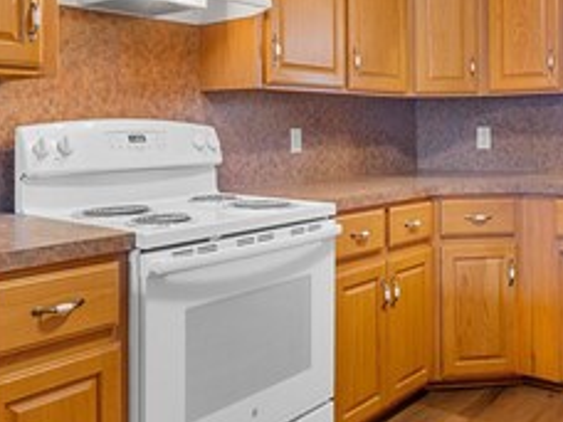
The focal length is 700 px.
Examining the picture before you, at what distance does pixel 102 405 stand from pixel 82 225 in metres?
0.45

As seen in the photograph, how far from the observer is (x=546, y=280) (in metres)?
2.82

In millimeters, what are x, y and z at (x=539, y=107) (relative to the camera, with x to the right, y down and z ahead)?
(1308, -525, 3339)

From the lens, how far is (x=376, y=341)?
2655 millimetres

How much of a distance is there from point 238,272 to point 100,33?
3.29 ft

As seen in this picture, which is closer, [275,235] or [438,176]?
[275,235]

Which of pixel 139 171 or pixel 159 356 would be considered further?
pixel 139 171

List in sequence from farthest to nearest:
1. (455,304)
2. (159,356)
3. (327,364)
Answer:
(455,304), (327,364), (159,356)

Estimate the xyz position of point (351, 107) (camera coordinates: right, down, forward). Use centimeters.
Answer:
(36, -53, 341)

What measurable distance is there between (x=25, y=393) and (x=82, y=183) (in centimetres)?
79

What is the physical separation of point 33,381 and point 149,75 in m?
1.24

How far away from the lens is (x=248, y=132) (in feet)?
9.57

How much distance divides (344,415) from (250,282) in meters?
0.78

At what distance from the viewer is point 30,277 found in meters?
1.62

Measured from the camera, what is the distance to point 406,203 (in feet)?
8.96

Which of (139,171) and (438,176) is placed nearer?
(139,171)

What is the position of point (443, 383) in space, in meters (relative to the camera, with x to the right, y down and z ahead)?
(0.71, 0.72, 3.03)

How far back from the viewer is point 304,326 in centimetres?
224

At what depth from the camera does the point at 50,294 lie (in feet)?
5.41

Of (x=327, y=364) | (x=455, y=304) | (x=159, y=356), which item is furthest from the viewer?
(x=455, y=304)

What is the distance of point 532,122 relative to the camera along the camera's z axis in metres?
3.38

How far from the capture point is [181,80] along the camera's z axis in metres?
2.65

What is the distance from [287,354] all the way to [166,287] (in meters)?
0.54
